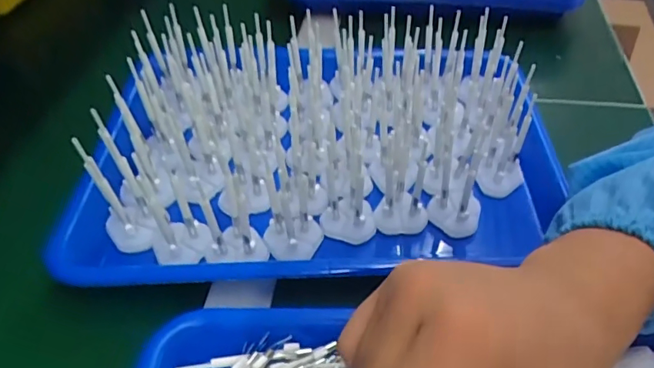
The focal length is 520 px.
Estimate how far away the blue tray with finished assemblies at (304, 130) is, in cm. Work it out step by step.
Opposite edges: (58, 221), (563, 198)
Real size ≈ 37.0 cm
Size in the image = √((563 − 58)² + (221 − 198)²) = 506 px
Distance from the camera = focal length × real size / size in the image = 520 × 37.0 / 506 = 38.0 cm
